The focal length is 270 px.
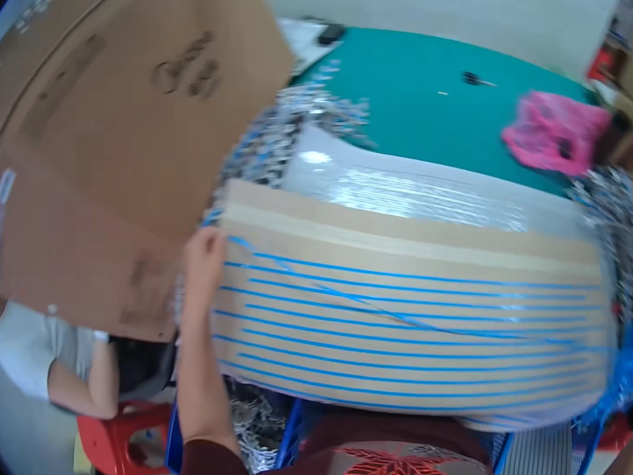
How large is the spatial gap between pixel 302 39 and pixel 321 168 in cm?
67.7

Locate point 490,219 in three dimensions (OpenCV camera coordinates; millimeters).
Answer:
(353, -36, 472)

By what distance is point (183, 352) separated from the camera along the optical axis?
1.067 feet

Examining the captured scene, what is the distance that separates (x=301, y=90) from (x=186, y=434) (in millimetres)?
706

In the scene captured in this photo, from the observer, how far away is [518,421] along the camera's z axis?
1.041 feet

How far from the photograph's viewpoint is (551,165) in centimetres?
47.1

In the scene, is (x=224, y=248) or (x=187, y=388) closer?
(x=187, y=388)

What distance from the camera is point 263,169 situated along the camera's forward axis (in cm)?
53.2

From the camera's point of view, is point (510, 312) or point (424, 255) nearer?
point (510, 312)

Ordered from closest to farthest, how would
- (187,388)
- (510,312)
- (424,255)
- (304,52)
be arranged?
(187,388), (510,312), (424,255), (304,52)

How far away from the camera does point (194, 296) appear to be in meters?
0.34

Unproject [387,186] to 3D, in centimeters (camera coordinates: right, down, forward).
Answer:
(14.3, -10.4, 53.7)

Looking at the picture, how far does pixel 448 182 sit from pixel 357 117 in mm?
272

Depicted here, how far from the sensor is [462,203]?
0.51 metres

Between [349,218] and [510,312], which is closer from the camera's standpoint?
[510,312]

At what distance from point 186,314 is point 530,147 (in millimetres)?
785

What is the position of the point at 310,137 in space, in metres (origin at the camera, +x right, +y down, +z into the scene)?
(-0.017, -0.217, 0.565)

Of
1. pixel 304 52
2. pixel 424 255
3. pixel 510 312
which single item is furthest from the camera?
pixel 304 52

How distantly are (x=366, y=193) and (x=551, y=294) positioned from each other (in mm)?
422

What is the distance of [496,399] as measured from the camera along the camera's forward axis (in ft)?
1.06

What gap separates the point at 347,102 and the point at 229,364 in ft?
2.17

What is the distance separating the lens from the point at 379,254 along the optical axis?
1.635ft

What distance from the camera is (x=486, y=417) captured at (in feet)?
1.10
